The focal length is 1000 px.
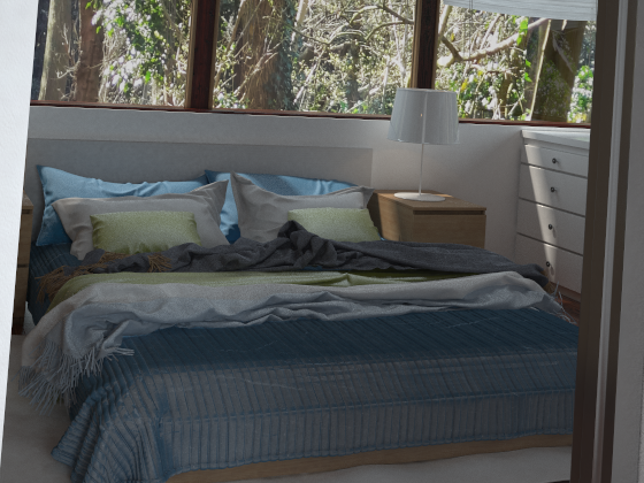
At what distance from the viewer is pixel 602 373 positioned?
60.8 inches

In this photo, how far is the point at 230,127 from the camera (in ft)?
17.7

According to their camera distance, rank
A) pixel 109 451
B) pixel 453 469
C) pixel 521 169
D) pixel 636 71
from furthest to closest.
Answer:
pixel 521 169, pixel 453 469, pixel 109 451, pixel 636 71

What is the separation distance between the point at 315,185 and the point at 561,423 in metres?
2.28

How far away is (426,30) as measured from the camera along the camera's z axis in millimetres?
5862

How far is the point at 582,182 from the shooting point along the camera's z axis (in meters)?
5.54

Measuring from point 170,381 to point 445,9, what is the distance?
3.50 m

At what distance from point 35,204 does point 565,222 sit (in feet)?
9.35

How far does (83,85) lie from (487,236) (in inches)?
99.6

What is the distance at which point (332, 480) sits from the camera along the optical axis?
10.5 feet

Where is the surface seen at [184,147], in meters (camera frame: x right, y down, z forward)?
(-0.72, -0.49, 5.29)

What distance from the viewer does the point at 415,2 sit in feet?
19.1

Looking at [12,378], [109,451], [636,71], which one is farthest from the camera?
[12,378]

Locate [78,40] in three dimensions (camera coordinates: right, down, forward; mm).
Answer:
(-1266, -1026, 5150)

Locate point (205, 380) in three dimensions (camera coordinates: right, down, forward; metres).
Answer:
(-0.34, 0.40, 3.14)

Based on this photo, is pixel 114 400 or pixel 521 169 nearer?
pixel 114 400

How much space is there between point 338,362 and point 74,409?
2.75ft

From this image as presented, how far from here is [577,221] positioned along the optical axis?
560 cm

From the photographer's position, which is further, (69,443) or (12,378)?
(12,378)

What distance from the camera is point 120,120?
5177 millimetres

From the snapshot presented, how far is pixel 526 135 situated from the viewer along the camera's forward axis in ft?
19.8

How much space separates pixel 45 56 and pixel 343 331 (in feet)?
7.95

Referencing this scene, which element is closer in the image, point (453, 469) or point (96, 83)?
point (453, 469)
